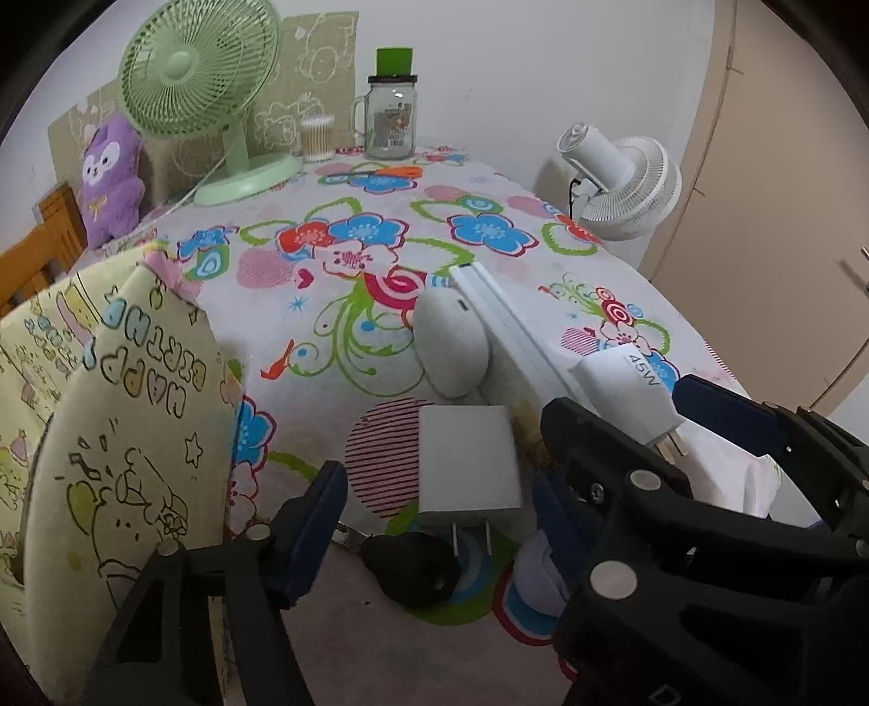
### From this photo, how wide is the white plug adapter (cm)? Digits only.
3.8

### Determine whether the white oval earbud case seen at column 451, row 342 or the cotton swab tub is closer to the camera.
white oval earbud case

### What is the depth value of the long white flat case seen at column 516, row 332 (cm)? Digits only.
14.2

